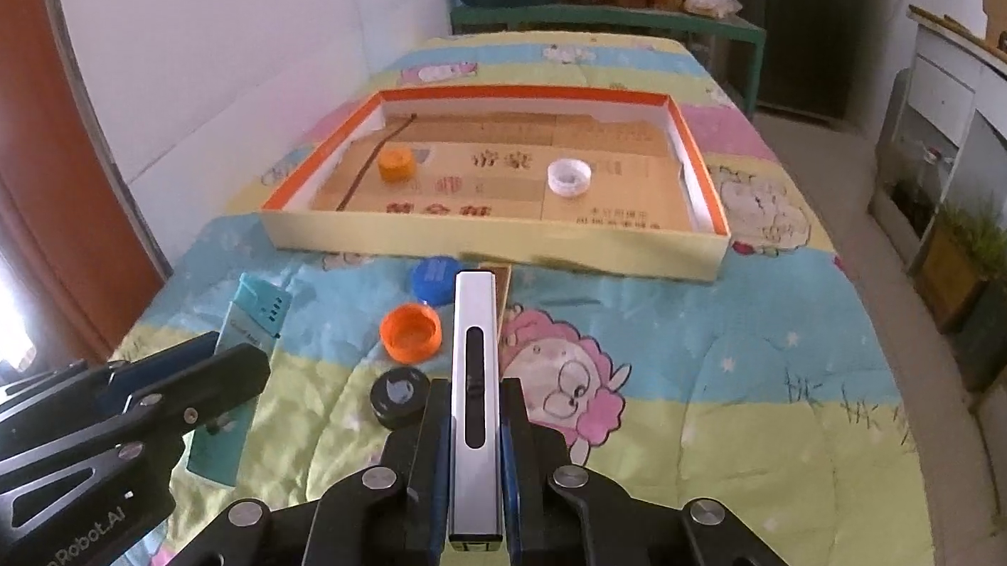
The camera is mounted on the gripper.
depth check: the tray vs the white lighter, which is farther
the tray
